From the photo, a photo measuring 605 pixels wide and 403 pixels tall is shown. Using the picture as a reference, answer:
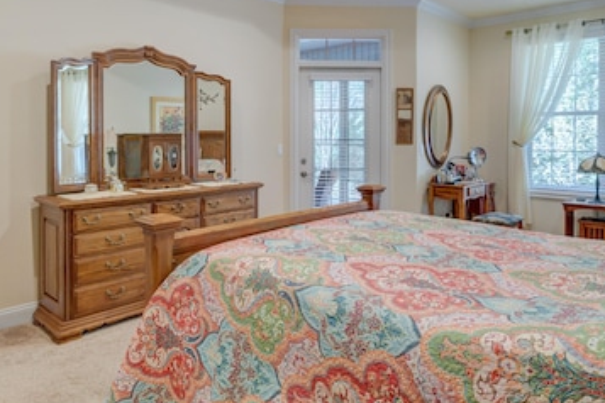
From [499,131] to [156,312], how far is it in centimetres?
481

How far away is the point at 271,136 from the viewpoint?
15.3 feet

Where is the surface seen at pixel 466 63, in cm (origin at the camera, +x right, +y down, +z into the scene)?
(208, -176, 556)

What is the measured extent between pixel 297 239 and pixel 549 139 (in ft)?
14.0

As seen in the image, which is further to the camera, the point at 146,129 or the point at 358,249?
the point at 146,129

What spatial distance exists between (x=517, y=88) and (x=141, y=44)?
4.12 metres

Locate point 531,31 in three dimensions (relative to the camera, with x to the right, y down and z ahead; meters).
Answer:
(2.61, -1.95, 4.97)

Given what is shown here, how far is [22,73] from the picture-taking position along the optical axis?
9.82 feet

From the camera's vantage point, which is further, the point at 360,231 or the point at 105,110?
the point at 105,110

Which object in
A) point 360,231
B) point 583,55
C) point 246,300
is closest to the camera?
point 246,300

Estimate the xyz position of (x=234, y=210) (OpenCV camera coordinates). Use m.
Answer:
(-0.56, 0.06, 3.82)

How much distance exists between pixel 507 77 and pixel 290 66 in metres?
2.66

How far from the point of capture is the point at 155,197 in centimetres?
326

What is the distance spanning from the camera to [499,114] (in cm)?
541

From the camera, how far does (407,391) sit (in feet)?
4.11

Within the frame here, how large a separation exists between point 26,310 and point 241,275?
2.30 meters

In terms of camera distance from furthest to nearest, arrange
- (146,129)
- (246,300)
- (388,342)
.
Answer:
1. (146,129)
2. (246,300)
3. (388,342)

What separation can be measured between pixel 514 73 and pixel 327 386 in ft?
16.0

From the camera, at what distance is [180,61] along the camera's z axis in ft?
12.1

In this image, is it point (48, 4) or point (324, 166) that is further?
point (324, 166)

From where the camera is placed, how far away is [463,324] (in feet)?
4.05

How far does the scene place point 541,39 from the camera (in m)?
4.91

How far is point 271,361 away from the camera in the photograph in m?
1.58
